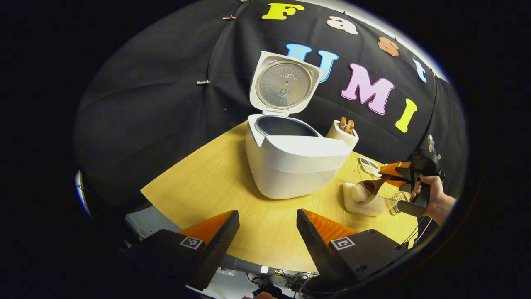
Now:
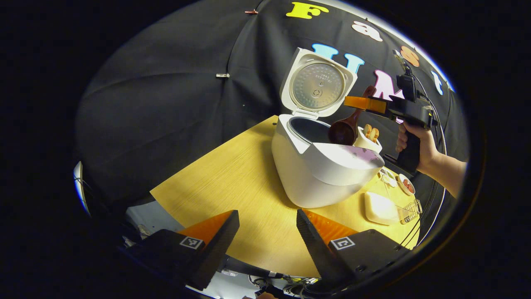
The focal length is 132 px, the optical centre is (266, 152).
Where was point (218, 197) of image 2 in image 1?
[196, 192]
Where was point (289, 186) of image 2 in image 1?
[258, 179]
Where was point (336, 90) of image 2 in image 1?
[303, 87]
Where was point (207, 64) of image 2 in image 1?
[187, 72]
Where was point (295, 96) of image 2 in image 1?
[263, 96]
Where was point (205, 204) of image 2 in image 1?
[184, 201]
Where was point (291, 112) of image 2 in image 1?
[261, 111]
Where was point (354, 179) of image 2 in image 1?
[313, 166]
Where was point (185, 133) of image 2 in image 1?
[172, 139]
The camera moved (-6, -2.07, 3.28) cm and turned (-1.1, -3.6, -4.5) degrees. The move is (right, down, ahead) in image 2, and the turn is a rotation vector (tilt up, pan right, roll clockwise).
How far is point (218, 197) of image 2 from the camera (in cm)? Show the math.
In image 1: (196, 192)
Lens distortion: too large to triangulate
Estimated depth ≈ 28.1 cm
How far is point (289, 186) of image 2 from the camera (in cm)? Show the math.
In image 1: (258, 179)
Lens distortion: too large to triangulate
Estimated depth ≈ 29.0 cm
